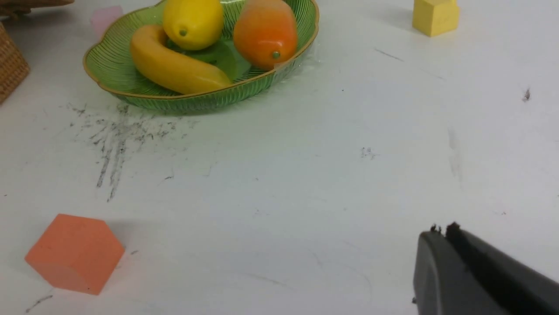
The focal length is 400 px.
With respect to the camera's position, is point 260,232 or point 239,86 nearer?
point 260,232

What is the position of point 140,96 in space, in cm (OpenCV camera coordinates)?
(-12.8, -5.9, 34.4)

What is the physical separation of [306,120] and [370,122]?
5.7 cm

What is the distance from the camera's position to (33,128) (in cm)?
40.3

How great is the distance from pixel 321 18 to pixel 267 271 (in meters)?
0.36

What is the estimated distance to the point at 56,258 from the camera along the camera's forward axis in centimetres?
23.7

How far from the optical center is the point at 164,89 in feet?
1.37

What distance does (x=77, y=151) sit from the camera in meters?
0.37

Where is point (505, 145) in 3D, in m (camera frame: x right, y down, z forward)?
(0.165, -0.015, 0.303)

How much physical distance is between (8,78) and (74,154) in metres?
0.18

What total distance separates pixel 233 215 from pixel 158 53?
8.09 inches

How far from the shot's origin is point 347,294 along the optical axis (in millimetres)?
233

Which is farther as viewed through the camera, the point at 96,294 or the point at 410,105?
the point at 410,105

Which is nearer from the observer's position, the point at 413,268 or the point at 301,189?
the point at 413,268

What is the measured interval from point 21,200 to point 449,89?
382 millimetres

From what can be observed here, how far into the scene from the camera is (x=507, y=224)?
0.831 ft

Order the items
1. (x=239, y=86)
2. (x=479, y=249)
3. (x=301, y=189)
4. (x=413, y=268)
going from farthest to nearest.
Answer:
(x=239, y=86) → (x=301, y=189) → (x=413, y=268) → (x=479, y=249)

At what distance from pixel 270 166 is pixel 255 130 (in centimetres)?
5.1

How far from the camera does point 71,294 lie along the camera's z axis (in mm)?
257

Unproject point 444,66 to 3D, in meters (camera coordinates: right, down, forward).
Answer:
(0.154, -0.096, 0.391)

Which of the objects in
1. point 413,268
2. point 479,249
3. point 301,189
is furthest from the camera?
point 301,189

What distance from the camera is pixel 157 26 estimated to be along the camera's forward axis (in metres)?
0.44

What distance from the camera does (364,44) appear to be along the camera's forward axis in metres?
0.44
